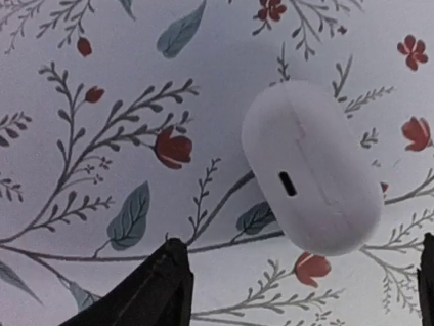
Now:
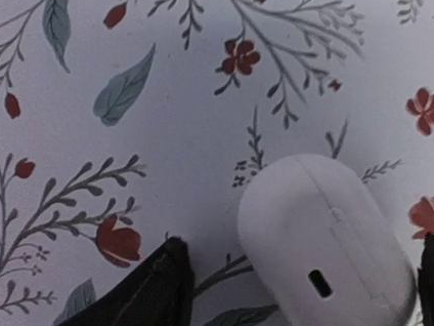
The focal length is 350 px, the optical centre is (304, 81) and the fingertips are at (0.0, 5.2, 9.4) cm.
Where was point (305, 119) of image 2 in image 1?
[320, 53]
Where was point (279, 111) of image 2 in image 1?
[301, 47]
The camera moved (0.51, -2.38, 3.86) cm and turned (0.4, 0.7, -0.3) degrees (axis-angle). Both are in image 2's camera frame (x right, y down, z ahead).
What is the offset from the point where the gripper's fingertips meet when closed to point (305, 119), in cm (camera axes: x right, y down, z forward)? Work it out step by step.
Same point in image 1: (320, 53)
Lens distortion: small
With the camera's turn undone = (320, 53) rotated by (-0.4, -0.7, 0.3) degrees = (316, 56)
Shift in y = 56 - 119 = -63 px
Pixels from centre = 56 - 81 = -25 px
Depth = (focal length * move down - pixels from centre * move ahead) / shift = (350 * (-2.38) - (-25) * 3.86) / (-63) = (-833 - (-96.5)) / (-63) = -736.5 / (-63) = 11.7 cm
Right of the camera = (x - centre x) * depth / focal length = (305 - 304) * 11.7 / 350 = 0.0 cm
Down from the camera = (y - centre y) * depth / focal length = (119 - 81) * 11.7 / 350 = 1.3 cm
From the fingertips = (right, down, depth) - fingertips = (0.0, 1.3, 11.7) - (0.0, 5.2, 9.4) = (0.0, -3.9, 2.3) cm
Is that point where the fingertips would close? no
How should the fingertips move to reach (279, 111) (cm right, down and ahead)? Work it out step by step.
Same point in image 1: (301, 47)
Lens distortion: small
With the camera's turn undone = (301, 47) rotated by (-0.4, -0.7, 0.3) degrees = (297, 49)
Shift in y = 49 - 111 = -62 px
Pixels from centre = 49 - 81 = -32 px
Depth = (focal length * move down - pixels from centre * move ahead) / shift = (350 * (-2.38) - (-32) * 3.86) / (-62) = (-833 - (-123.52)) / (-62) = -709.48 / (-62) = 11.4 cm
Right of the camera = (x - centre x) * depth / focal length = (279 - 304) * 11.4 / 350 = -0.8 cm
Down from the camera = (y - centre y) * depth / focal length = (111 - 81) * 11.4 / 350 = 1.0 cm
From the fingertips = (right, down, depth) - fingertips = (-0.8, 1.0, 11.4) - (0.0, 5.2, 9.4) = (-0.8, -4.2, 2.0) cm
Is that point where the fingertips would close? no
